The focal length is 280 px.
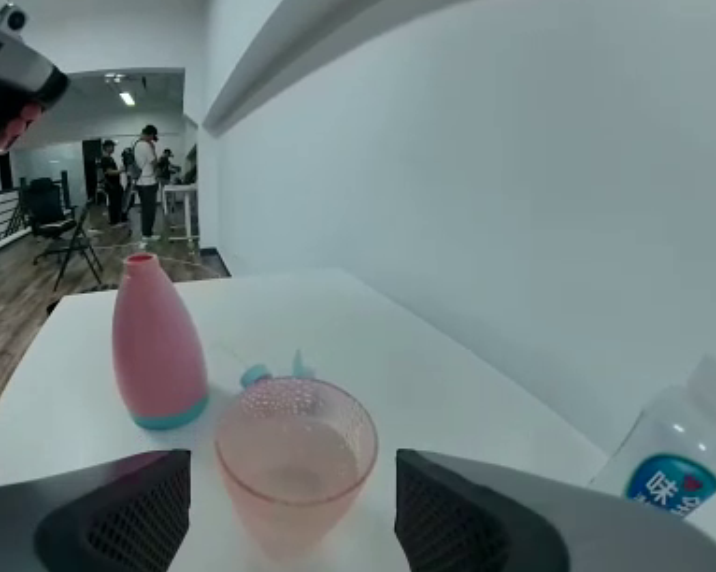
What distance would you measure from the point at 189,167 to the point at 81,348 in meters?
5.019

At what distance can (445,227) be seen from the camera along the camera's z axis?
50.8cm

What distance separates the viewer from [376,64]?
1.961 feet

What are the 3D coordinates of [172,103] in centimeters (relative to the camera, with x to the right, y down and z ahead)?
(-299.7, -331.5, 385.3)

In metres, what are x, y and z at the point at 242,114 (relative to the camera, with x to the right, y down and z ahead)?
(-0.729, -1.195, 1.695)

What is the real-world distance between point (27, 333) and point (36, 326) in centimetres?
11.0

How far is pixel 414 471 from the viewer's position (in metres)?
0.077

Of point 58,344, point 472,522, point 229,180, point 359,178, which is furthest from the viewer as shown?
point 229,180

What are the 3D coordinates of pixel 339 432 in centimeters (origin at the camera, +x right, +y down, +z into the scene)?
(-0.8, 8.3, 14.9)

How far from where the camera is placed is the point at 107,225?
342.2 centimetres

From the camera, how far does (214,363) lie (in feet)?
0.977

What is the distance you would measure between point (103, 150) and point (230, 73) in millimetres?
4185

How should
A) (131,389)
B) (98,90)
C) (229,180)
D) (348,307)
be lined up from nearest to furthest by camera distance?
(131,389) → (348,307) → (229,180) → (98,90)

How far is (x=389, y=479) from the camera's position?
0.209 m

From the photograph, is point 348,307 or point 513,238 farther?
point 348,307

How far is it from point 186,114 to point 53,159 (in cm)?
328.3

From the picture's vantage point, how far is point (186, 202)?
347.1 centimetres

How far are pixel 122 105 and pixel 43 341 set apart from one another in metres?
5.624

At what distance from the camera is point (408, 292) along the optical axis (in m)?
0.594

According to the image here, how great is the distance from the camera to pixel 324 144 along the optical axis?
83.8 cm

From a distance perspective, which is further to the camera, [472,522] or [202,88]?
[202,88]

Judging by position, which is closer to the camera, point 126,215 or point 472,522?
point 472,522

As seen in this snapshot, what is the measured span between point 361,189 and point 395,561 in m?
0.701
